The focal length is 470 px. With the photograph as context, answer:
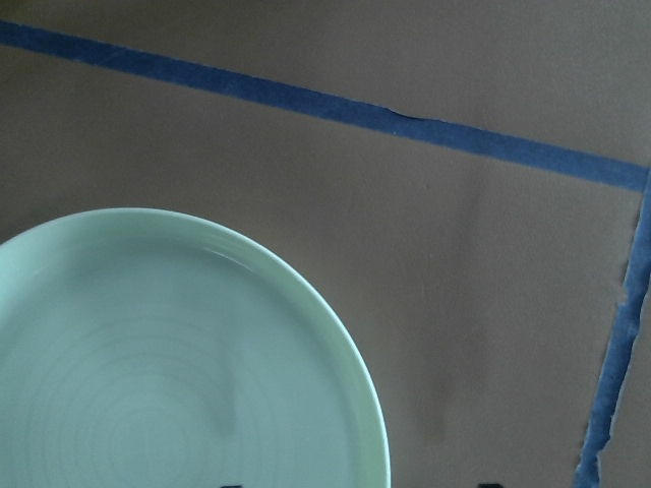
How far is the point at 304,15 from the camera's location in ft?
0.610

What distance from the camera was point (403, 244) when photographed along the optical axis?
0.599ft

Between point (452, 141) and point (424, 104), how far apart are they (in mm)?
18

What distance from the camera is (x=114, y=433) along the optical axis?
0.608 ft

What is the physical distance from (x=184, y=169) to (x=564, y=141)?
147mm

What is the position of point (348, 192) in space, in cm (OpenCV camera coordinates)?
(0.9, -2.1, 18.4)

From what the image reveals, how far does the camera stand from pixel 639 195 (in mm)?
176

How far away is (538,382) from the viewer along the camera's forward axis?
178mm

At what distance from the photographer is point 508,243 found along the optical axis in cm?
17.9

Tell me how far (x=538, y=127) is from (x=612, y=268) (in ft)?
0.196

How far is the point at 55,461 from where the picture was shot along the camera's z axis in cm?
18.5

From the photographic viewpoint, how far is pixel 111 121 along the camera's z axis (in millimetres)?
192

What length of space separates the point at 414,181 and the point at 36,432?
17.8 centimetres

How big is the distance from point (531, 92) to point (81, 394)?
8.28 inches

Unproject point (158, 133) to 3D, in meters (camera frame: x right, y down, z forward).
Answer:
(-0.068, -0.045, 0.191)

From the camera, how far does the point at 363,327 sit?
0.184m

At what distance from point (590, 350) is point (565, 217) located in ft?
0.167

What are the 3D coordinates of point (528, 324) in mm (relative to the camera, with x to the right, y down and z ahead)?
(77, 30, 178)
